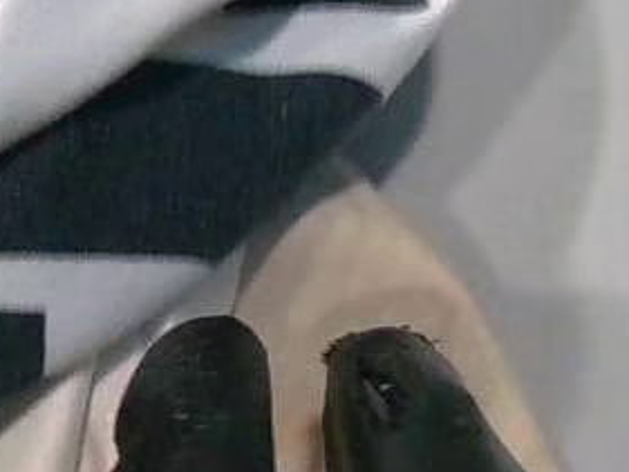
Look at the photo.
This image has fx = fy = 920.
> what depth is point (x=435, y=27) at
I'd estimate 13.4 centimetres.
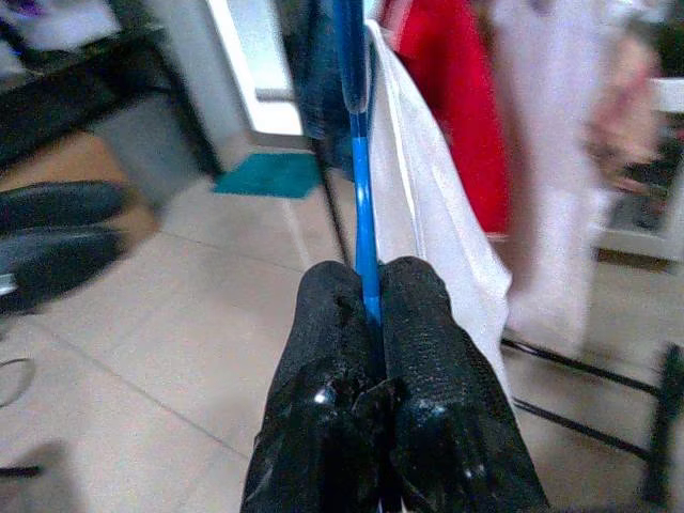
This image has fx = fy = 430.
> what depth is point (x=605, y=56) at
I'd estimate 41.7 centimetres.
